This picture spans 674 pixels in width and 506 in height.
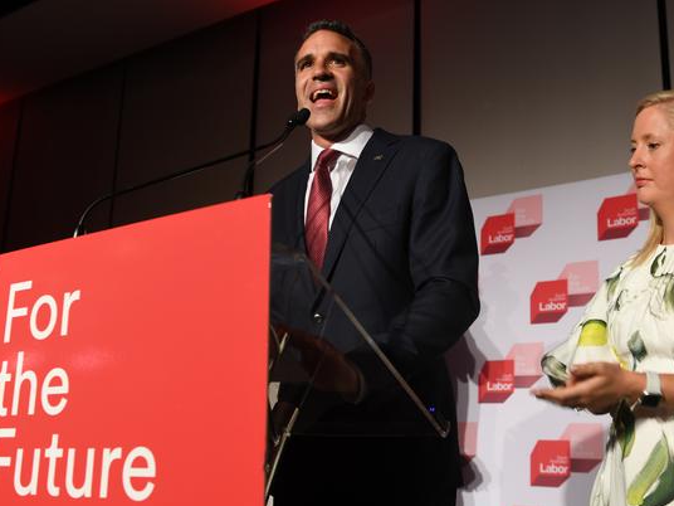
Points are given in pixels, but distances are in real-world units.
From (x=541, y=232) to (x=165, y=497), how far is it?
2.02 m

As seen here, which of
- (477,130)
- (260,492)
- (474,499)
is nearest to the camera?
(260,492)

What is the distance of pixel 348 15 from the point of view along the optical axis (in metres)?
4.02

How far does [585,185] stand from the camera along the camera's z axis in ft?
9.30

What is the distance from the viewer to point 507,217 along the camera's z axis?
9.77ft

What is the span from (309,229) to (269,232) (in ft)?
2.54

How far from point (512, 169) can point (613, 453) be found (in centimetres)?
174

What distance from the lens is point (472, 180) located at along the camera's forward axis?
3358 mm

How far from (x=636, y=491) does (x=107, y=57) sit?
4.33m

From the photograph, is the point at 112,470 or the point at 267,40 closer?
the point at 112,470

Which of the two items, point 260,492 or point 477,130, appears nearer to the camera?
point 260,492

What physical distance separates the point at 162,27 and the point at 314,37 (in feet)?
9.22

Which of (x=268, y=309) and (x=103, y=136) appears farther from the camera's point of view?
(x=103, y=136)

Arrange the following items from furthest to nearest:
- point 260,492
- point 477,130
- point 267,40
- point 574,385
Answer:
point 267,40 → point 477,130 → point 574,385 → point 260,492

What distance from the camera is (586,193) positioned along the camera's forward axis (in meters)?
2.81

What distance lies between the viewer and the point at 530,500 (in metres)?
2.57

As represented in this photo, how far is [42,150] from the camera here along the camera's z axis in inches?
212

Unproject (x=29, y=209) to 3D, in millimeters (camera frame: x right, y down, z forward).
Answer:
(-1960, -277, 5276)

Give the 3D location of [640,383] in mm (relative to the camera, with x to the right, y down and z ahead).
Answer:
(557, 239, 1516)

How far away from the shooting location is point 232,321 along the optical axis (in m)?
1.12

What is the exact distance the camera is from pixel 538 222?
9.52 ft

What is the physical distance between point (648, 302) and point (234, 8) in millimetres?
3316

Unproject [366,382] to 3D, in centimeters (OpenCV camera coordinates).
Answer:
(4, 19, 119)
